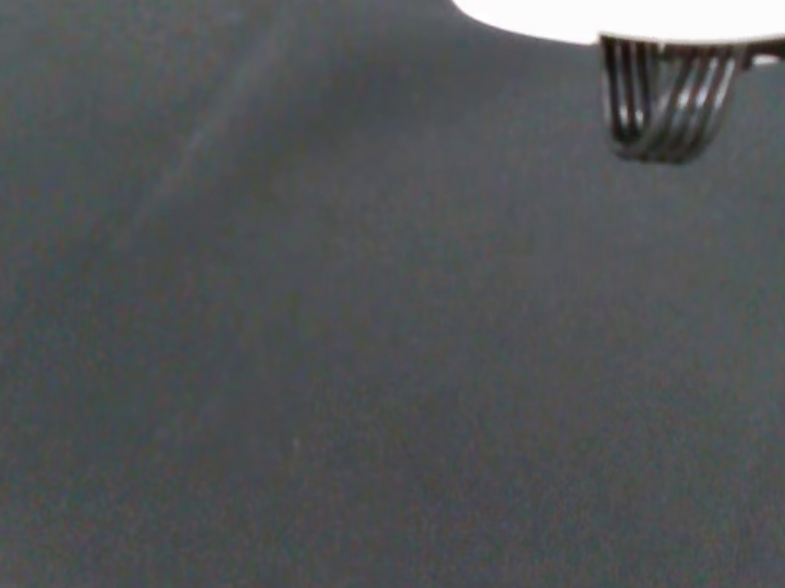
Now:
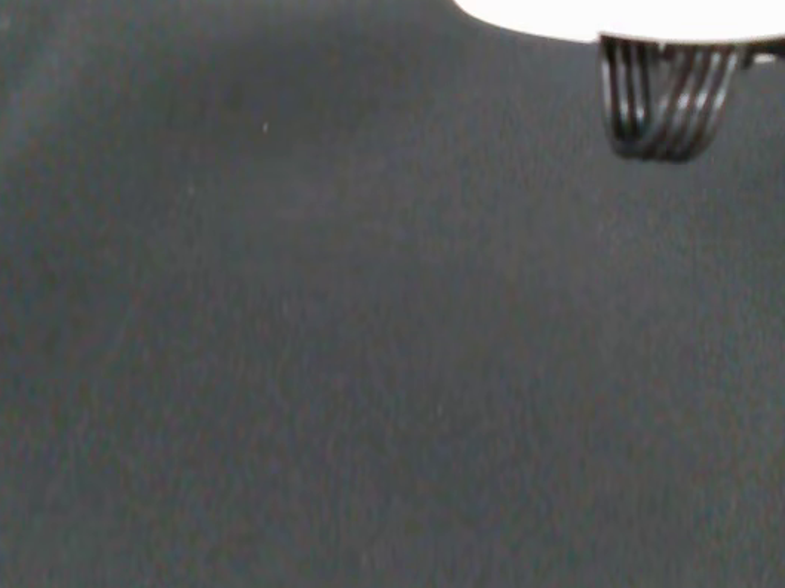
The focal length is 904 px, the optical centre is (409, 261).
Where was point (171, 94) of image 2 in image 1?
[348, 72]
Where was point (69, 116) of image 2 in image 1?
[275, 82]
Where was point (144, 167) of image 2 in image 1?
[325, 121]
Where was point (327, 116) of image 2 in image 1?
[460, 95]
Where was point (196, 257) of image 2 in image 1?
[357, 186]
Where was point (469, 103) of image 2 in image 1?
[569, 93]
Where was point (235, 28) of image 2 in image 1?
[398, 29]
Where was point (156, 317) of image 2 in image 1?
[325, 224]
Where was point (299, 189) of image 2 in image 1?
[435, 145]
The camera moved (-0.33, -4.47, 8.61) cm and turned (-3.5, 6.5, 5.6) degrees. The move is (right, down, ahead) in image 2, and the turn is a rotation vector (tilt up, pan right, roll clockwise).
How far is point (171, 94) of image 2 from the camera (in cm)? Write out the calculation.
Match in image 1: (348, 72)
Lens distortion: small
With the camera's turn undone = (348, 72) rotated by (3.5, -6.5, -5.6) degrees = (221, 22)
Shift in y = 22 − 94 = -72 px
Pixels from centre = 22 − 261 = -239 px
Depth = (focal length × move down − pixels from centre × move ahead) / shift = (904 × (-4.47) − (-239) × 8.61) / (-72) = (-4040.88 − (-2057.79)) / (-72) = -1983.09 / (-72) = 27.5 cm
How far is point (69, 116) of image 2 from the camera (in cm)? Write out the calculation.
Match in image 1: (275, 82)
Lens distortion: small
With the camera's turn undone = (275, 82) rotated by (3.5, -6.5, -5.6) degrees = (145, 38)
Shift in y = 38 − 116 = -78 px
Pixels from centre = 38 − 261 = -223 px
Depth = (focal length × move down − pixels from centre × move ahead) / shift = (904 × (-4.47) − (-223) × 8.61) / (-78) = (-4040.88 − (-1920.03)) / (-78) = -2120.85 / (-78) = 27.2 cm
